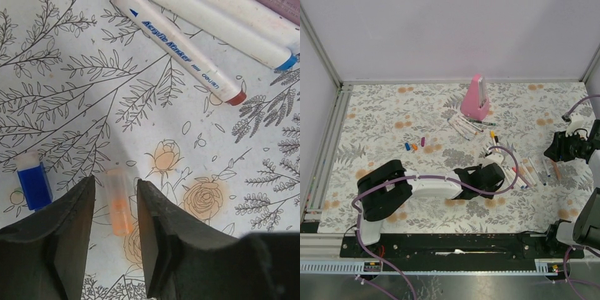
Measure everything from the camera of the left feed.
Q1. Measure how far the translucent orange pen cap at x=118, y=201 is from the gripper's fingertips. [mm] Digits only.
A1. 19

